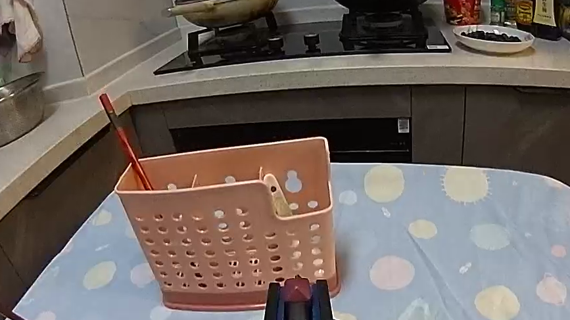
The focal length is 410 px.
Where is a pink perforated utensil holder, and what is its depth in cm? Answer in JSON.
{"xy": [215, 242], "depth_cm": 34.9}
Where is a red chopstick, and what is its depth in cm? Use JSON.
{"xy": [105, 102], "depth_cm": 35.3}
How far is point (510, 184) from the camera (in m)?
0.49
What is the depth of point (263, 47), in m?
1.05
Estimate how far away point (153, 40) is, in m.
1.26
